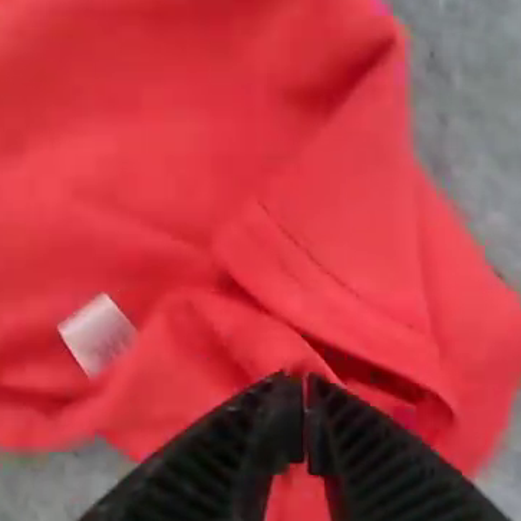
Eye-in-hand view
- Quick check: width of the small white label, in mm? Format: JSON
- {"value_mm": 17}
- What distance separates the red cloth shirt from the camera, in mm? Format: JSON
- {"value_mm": 173}
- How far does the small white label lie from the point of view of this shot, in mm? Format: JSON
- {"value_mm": 176}
